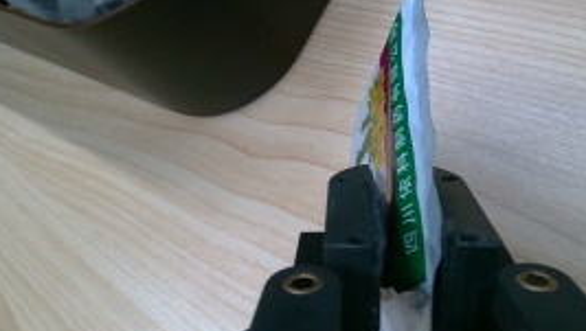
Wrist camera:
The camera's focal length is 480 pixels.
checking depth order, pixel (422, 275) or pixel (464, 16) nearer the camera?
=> pixel (422, 275)
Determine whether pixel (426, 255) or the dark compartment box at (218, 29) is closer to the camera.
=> pixel (426, 255)
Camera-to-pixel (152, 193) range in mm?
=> roughly 201 mm
